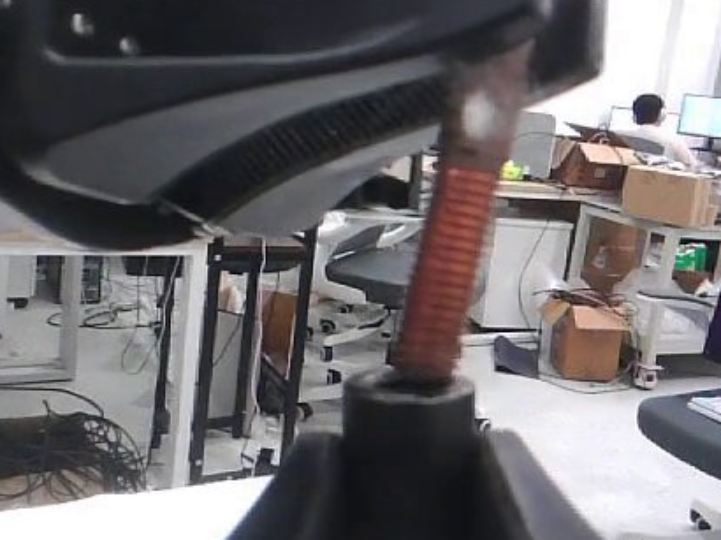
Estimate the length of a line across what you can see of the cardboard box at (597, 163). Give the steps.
Real size ~ 19.0 cm
Edges: (597, 145), (597, 189)
Apparent size = 189 - 145 = 44 px
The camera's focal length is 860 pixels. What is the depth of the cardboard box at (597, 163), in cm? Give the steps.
Distance = focal length * real size / apparent size = 860 * 19.0 / 44 = 371.4 cm
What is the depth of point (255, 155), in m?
0.129
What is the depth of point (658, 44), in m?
5.613
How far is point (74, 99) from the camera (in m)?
0.120
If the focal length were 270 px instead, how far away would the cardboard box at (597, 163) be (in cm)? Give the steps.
Distance = focal length * real size / apparent size = 270 * 19.0 / 44 = 116.6 cm
